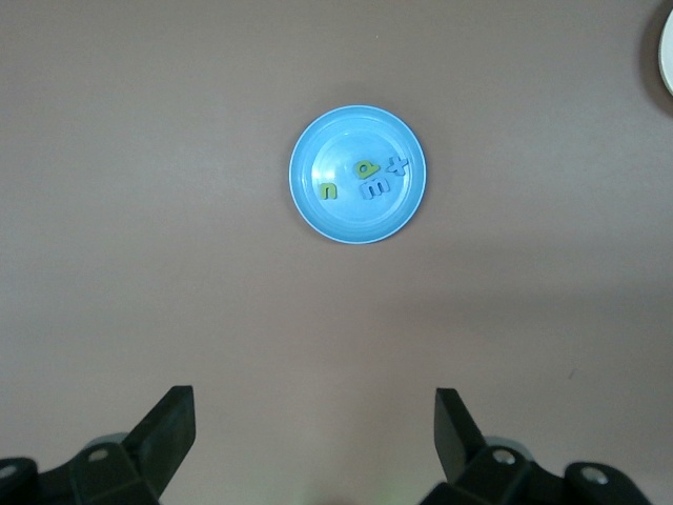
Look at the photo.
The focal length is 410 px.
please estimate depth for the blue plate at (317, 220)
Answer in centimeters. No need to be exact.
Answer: 61 centimeters
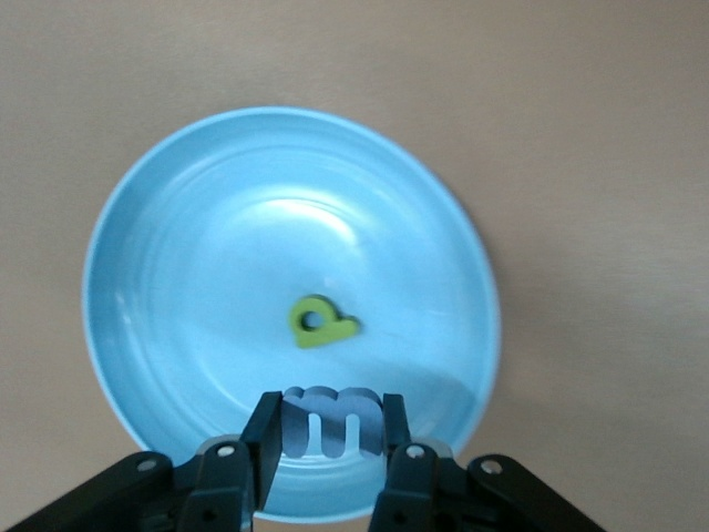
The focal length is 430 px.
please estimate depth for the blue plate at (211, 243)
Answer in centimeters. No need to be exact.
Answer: 21 centimeters
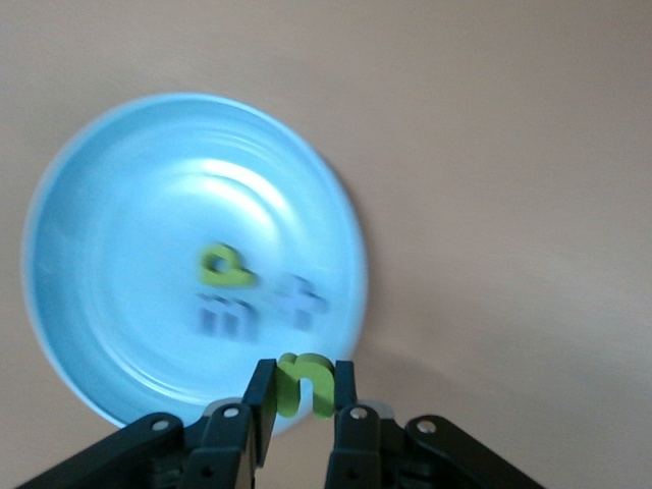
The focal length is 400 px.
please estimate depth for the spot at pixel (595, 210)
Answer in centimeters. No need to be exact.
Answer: 21 centimeters
